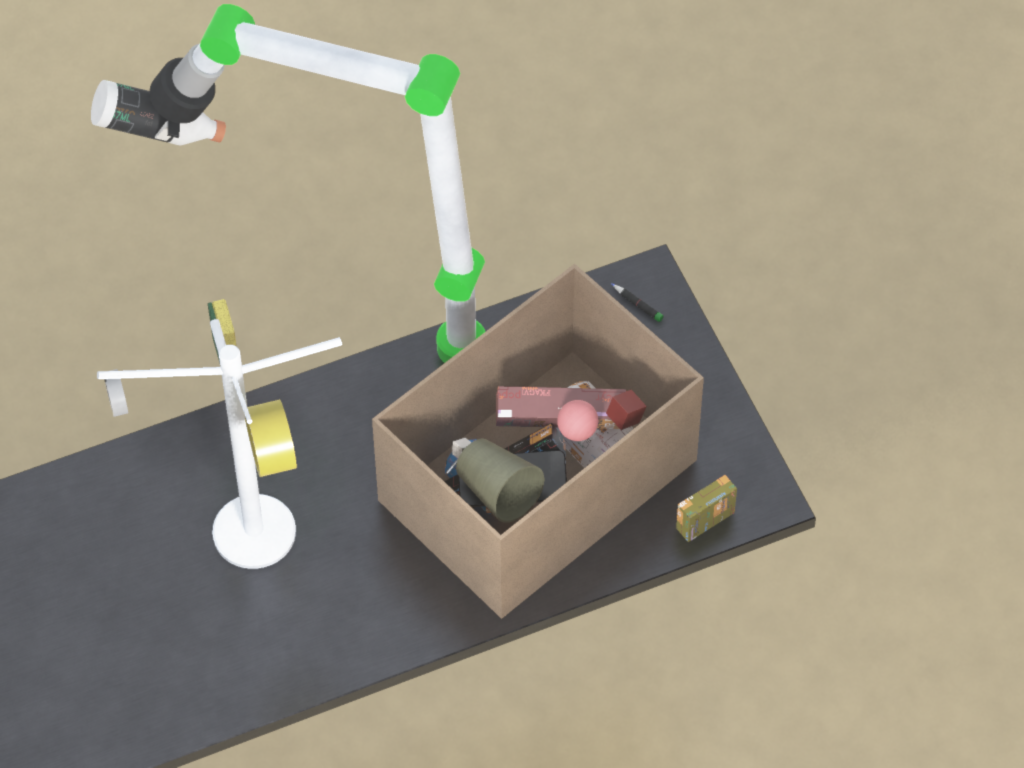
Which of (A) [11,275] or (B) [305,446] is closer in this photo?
(B) [305,446]

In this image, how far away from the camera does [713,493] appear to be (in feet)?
15.16

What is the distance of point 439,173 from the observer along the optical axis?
4.44m

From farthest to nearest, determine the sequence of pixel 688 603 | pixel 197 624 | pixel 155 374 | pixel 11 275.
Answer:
pixel 11 275 → pixel 688 603 → pixel 197 624 → pixel 155 374

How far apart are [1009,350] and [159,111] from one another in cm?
181.6

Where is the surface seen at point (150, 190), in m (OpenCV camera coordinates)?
(-0.646, -0.346, 5.893)

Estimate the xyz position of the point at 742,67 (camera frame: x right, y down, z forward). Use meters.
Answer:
(0.422, -0.580, 6.036)

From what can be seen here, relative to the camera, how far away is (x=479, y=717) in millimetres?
5329

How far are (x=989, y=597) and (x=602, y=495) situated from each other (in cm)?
112.0

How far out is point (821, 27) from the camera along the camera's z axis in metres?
6.09

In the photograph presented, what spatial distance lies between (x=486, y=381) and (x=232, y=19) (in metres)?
0.66

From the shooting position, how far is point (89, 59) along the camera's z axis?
19.856ft

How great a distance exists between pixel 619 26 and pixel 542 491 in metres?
1.74

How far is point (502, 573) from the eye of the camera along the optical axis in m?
4.49

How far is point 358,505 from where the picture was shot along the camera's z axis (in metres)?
4.69

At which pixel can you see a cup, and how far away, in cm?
(500,479), 445.8 cm

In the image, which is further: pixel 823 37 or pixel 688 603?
pixel 823 37

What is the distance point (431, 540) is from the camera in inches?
182.02
